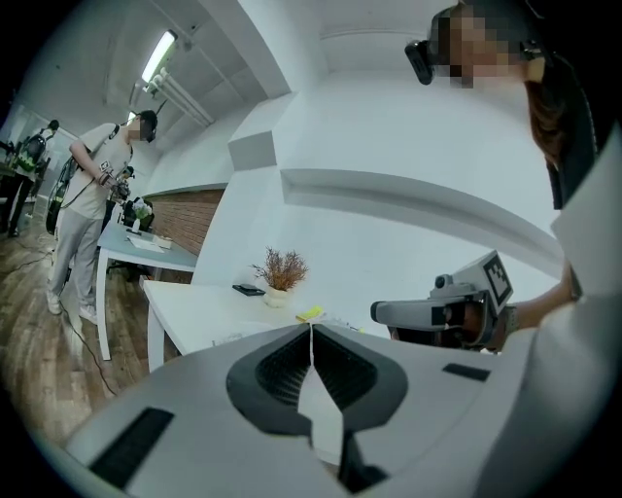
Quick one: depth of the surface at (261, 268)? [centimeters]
64.4 cm
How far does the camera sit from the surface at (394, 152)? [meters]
0.598 m
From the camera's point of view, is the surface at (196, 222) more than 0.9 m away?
Yes
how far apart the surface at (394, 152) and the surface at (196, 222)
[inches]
68.1 in
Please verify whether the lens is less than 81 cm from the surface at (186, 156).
No
